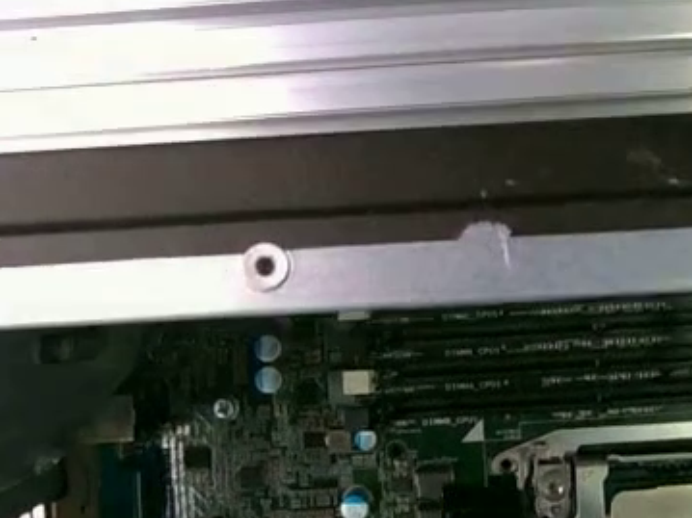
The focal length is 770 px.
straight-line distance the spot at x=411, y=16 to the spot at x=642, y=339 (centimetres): 13
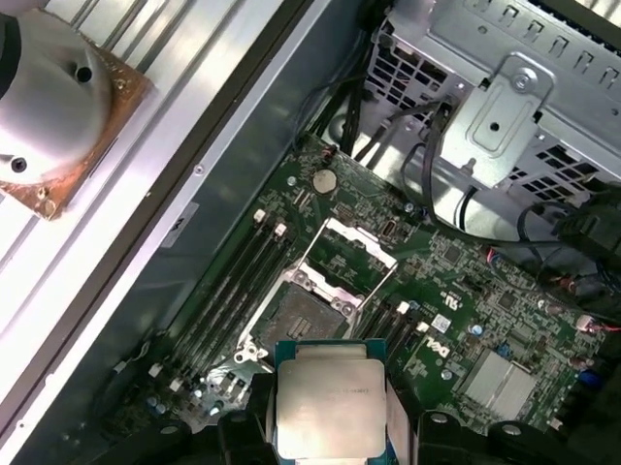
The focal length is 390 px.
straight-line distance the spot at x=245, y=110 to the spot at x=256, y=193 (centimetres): 15
